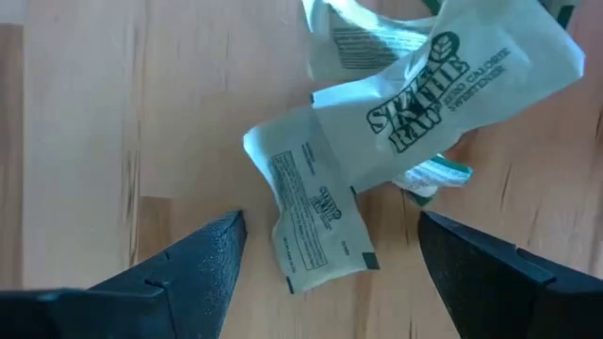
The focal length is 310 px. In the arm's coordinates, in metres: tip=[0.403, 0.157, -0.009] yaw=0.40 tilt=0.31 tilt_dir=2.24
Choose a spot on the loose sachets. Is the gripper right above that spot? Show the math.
Loose sachets: pixel (396, 141)
Spot straight below the gripper: (335, 223)
Gap right in the picture ≈ 0.015 m
Gap up in the picture ≈ 0.028 m
Picture right, in the arm's axes = (cos(yaw), sin(yaw)) = (cos(0.40), sin(0.40)) = (0.921, 0.389)
Picture up, in the arm's axes = (-sin(yaw), cos(yaw)) = (-0.389, 0.921)
Move = gap right × picture right + gap up × picture up = 0.015 × (0.921, 0.389) + 0.028 × (-0.389, 0.921) = (0.003, 0.032) m
Goal = tip + move = (0.403, 0.157) + (0.003, 0.032) = (0.406, 0.189) m
Distance to move = √(0.003² + 0.032²) = 0.032 m
Lined up (within 0.02 m)? 0.032 ≥ 0.02, so no
